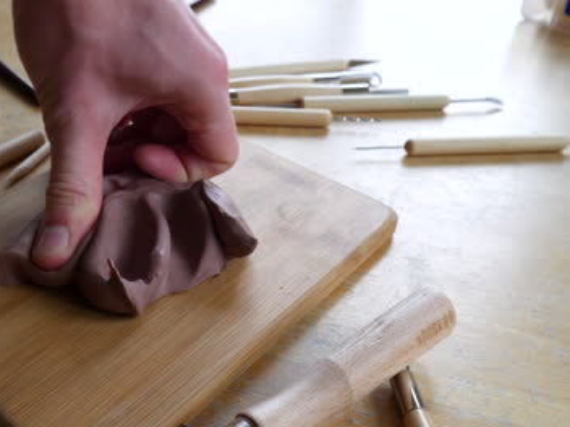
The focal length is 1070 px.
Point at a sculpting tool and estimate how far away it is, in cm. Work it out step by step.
Position in the image: (387, 102)
Endpoints: (303, 104), (502, 102)
Size in pixels = sqrt((502 - 303)^2 + (104 - 102)^2) = 199 px
Real size: about 11.3 cm
Depth = focal length * real size / size in pixels = 1070 * 11.3 / 199 = 60.8 cm
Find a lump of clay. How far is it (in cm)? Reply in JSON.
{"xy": [140, 243], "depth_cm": 45.8}
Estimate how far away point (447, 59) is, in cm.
67.7
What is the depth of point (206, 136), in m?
0.48
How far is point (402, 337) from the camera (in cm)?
41.6
